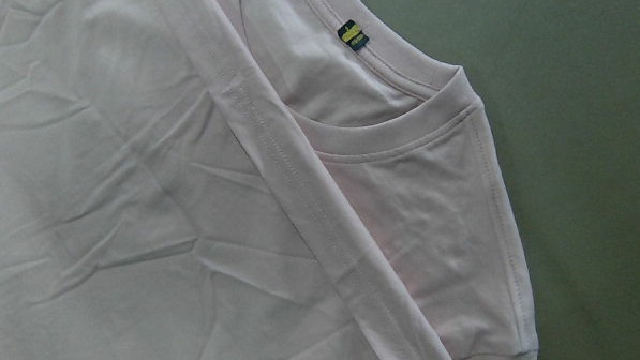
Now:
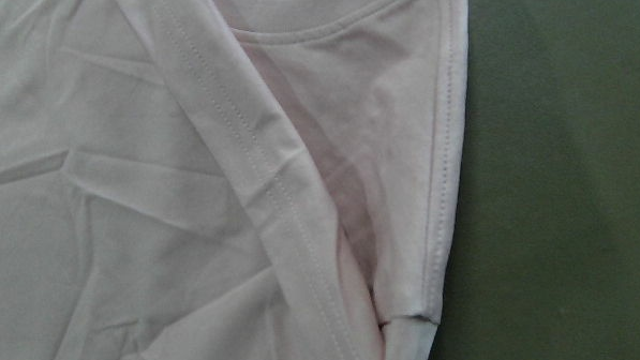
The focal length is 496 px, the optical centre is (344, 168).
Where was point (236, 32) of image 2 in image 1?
[319, 154]
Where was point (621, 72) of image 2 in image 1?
[601, 190]
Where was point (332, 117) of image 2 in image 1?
[392, 218]
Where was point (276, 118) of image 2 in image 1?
[352, 220]
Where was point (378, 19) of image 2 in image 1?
[426, 149]
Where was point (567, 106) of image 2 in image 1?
[563, 214]
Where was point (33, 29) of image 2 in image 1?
[170, 148]
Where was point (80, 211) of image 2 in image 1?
[206, 282]
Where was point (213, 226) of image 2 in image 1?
[305, 295]
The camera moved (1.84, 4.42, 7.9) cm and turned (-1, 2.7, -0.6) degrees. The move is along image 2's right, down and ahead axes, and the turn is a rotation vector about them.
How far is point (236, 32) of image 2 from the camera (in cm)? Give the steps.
Match in image 1: (319, 154)
Lens distortion: small
With the camera's turn undone = (319, 154) rotated by (1, -2.7, 0.6) degrees = (296, 145)
Disparity in y = 145 - 32 = 113 px
Pixels from centre = 145 - 168 = -23 px
Depth = (focal length · move down - pixels from centre · move ahead) / disparity = (496 · 4.42 - (-23) · 7.9) / 113 = (2192.32 - (-181.7)) / 113 = 2374.02 / 113 = 21.0 cm
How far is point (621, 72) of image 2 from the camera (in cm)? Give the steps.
Match in image 1: (601, 190)
Lens distortion: small
With the camera's turn undone = (601, 190) rotated by (1, -2.7, 0.6) degrees = (572, 183)
Disparity in y = 183 - 72 = 111 px
Pixels from centre = 183 - 168 = 15 px
Depth = (focal length · move down - pixels from centre · move ahead) / disparity = (496 · 4.42 - 15 · 7.9) / 111 = (2192.32 - 118.5) / 111 = 2073.82 / 111 = 18.7 cm
